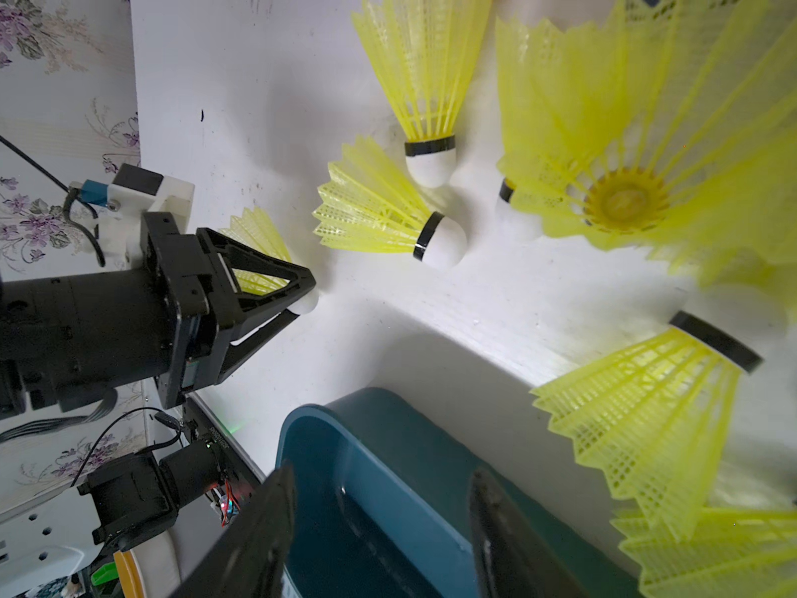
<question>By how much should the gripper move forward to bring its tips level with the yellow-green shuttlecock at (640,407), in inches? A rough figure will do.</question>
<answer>Around 1 inch.</answer>
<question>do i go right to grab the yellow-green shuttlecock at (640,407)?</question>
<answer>Yes.</answer>
